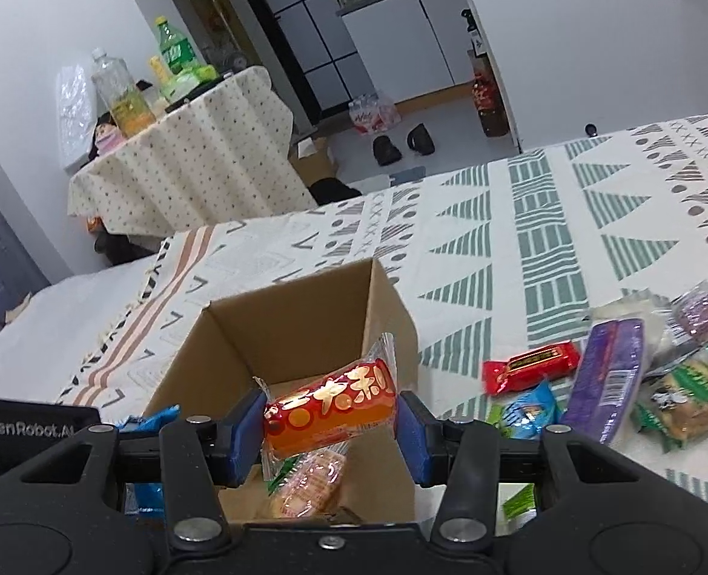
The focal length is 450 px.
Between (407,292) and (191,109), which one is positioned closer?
(407,292)

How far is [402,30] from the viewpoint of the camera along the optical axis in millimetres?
2379

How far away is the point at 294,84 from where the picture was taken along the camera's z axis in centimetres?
328.4

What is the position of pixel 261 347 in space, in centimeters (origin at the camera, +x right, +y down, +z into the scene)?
(-7.9, 5.2, 38.0)

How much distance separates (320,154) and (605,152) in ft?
5.93

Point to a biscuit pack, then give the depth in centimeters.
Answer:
(309, 482), 25.5 centimeters

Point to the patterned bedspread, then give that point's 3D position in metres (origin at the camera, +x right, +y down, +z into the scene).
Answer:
(530, 231), at (0.187, -0.059, 0.449)

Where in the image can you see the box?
[294, 316]

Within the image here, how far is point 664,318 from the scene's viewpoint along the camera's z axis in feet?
0.83

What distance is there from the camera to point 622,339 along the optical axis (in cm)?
22.9

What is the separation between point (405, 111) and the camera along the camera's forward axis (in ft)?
8.82

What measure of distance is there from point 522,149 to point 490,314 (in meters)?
1.34

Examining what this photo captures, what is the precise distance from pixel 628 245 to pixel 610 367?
193 mm

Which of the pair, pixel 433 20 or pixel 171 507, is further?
pixel 433 20

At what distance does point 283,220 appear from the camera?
29.60 inches

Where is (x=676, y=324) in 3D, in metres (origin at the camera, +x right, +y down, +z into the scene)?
(0.218, 0.024, 0.247)

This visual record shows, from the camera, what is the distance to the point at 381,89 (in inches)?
104.73

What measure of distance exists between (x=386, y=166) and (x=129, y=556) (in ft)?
7.09

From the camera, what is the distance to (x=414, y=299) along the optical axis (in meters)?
0.44

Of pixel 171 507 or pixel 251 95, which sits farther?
pixel 251 95

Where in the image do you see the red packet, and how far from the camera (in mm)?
[330,402], 134 mm
